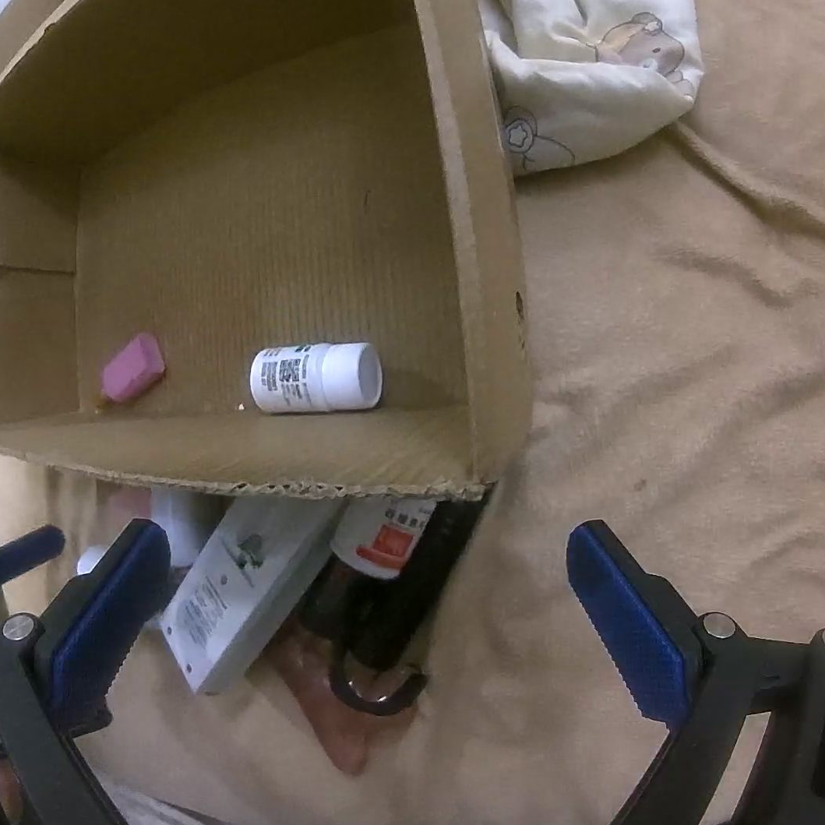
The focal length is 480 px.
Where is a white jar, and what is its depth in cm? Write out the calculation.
Pixel: (308, 378)
Edges: (249, 379), (381, 375)
Apparent size = √((381 − 249)² + (379 − 375)²) = 132 px
Real size ≈ 5.2 cm
Depth = focal length × real size / apparent size = 480 × 5.2 / 132 = 18.9 cm
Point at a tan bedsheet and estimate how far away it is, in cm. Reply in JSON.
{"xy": [763, 297], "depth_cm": 13.1}
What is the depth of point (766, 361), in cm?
12.8
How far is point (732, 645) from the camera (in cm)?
5.5
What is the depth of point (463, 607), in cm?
15.9
